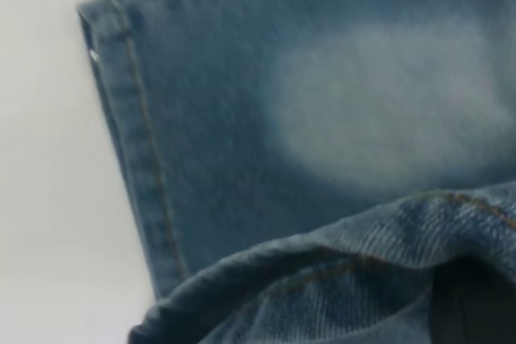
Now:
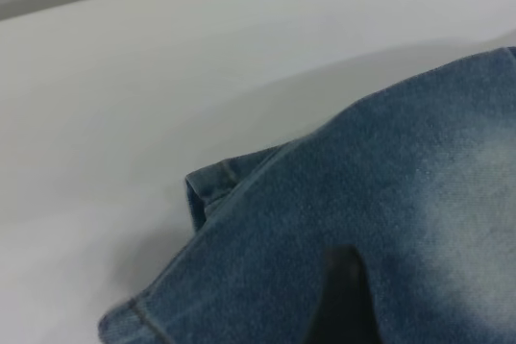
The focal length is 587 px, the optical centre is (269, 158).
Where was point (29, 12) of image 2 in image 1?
out of view
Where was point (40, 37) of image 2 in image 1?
out of view
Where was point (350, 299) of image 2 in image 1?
on the gripper
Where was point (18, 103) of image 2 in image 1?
out of view
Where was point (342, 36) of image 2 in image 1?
out of view
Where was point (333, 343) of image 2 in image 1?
on the gripper
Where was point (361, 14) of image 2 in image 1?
out of view
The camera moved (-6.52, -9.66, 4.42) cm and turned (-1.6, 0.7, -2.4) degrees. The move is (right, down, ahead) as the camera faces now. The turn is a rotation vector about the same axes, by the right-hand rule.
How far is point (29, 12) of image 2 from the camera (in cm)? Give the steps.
Match in image 1: out of view, so can't triangulate
Depth: about 29.7 cm
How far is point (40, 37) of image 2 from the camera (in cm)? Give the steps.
Match in image 1: out of view, so can't triangulate
Depth: about 29.2 cm
